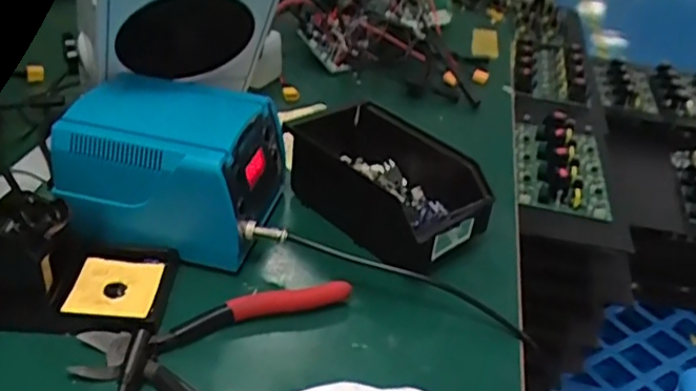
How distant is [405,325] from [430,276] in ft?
0.13

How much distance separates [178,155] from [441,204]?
237 millimetres

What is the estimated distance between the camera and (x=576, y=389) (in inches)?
47.49

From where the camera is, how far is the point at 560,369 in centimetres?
116.6

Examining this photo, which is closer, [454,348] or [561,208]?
[454,348]

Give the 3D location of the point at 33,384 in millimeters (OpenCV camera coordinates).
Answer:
(-186, 111, 384)

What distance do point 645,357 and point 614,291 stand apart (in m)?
0.53

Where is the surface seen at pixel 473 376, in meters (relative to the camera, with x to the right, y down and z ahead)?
(0.089, 0.129, 0.462)

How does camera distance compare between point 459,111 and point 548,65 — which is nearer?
point 459,111

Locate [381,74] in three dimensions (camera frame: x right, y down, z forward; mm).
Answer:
(43, -159, 849)

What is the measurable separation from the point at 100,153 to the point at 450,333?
28.2 cm

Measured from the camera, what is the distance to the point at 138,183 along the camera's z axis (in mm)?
463

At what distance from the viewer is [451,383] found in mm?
462

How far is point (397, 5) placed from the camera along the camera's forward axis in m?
0.94

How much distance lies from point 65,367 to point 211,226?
132 millimetres

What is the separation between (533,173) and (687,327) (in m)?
0.74

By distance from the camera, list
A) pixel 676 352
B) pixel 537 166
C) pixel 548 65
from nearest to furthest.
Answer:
pixel 537 166, pixel 676 352, pixel 548 65

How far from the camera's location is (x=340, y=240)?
554mm

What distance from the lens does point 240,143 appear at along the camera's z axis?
1.583 ft

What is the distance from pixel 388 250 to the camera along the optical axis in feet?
1.68

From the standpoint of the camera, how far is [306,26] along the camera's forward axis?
0.87 meters

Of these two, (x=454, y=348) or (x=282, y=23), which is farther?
(x=282, y=23)

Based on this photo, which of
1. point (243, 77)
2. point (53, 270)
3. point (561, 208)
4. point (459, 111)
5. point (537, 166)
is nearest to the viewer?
point (53, 270)
